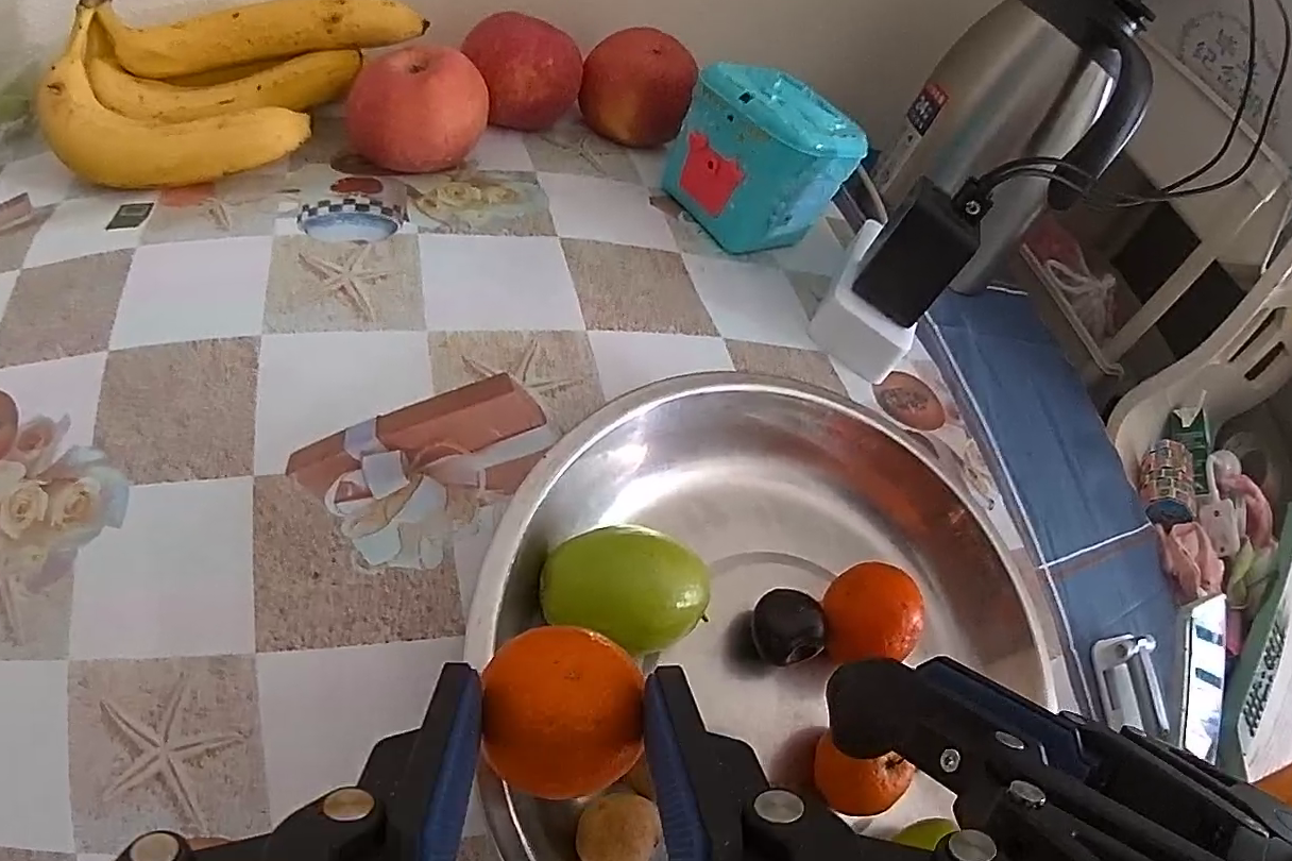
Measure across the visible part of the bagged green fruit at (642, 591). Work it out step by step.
Real size ≈ 4.9 cm
Opposite edges: (548, 556), (703, 615)
Apparent size = √((703 - 548)² + (615 - 556)²) = 166 px
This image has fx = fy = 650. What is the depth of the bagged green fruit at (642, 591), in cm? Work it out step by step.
Distance = focal length · real size / apparent size = 650 · 4.9 / 166 = 19.2 cm
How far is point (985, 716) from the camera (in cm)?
11.6
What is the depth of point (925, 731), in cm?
12.0
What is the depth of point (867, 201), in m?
0.385
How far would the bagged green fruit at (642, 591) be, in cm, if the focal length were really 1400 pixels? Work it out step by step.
Distance = focal length · real size / apparent size = 1400 · 4.9 / 166 = 41.3 cm
